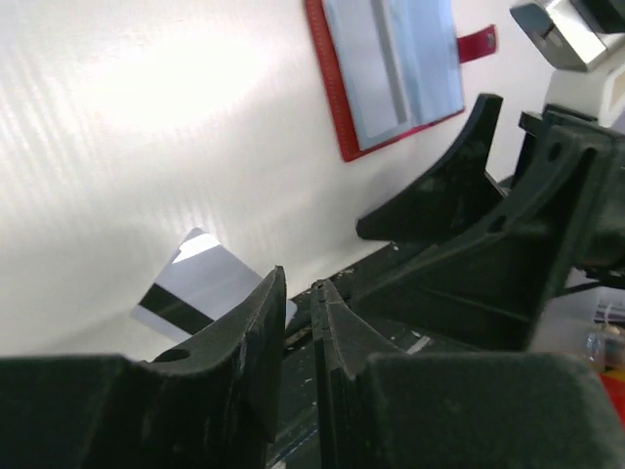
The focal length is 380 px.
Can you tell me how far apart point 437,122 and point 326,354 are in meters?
0.28

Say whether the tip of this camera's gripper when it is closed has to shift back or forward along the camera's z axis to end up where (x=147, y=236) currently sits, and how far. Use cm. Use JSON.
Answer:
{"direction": "forward", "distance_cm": 3.3}

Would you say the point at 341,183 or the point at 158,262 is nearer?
the point at 158,262

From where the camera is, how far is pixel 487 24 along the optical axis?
0.36 m

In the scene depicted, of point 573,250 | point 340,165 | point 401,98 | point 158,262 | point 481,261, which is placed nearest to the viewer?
point 573,250

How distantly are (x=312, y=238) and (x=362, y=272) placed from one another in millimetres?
56

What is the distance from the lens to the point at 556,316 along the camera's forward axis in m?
0.54

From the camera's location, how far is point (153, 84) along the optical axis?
17.8 cm

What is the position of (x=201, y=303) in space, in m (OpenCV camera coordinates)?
(-0.060, 0.034, 0.203)

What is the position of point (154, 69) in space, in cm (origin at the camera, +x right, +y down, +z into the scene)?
(-7.5, -7.9, 17.7)

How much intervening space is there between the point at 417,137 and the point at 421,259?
163 millimetres

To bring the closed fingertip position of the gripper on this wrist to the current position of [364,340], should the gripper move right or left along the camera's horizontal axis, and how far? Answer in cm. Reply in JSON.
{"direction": "right", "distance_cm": 1.7}

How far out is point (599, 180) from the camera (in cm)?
13.4

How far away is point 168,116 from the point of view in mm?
183

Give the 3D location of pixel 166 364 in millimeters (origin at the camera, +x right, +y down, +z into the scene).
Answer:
(-26, 22, 66)

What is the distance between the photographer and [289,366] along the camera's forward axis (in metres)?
0.25

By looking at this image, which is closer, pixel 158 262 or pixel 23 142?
pixel 23 142

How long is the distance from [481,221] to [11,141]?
0.19m

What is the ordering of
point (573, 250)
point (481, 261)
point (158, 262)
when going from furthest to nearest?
1. point (158, 262)
2. point (481, 261)
3. point (573, 250)

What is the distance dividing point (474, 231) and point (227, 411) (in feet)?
0.45

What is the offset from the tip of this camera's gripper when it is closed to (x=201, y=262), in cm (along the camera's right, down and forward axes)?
(-5.3, -0.7, 5.1)

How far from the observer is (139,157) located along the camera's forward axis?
17.7 cm

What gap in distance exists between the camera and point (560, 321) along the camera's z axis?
0.55 metres

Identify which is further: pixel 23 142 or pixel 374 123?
pixel 374 123

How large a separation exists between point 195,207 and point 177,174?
0.062ft

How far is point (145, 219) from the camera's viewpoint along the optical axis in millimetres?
181

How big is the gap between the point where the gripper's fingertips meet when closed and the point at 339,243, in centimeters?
11.7
